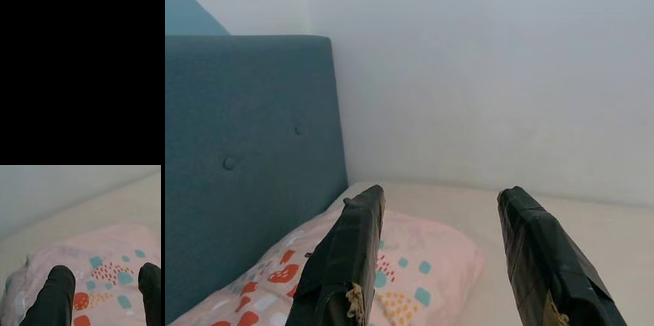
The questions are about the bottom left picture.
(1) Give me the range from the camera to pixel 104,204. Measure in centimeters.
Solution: It's 91.0 centimeters away.
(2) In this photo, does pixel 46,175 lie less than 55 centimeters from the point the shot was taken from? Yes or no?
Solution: no
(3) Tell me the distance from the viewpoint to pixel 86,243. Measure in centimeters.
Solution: Roughly 59.0 centimeters from the viewpoint.
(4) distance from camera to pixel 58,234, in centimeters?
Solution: Maybe 84.7 centimeters.
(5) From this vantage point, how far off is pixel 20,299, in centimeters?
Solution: Depth: 52.2 centimeters.
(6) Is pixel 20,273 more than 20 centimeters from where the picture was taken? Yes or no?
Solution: yes
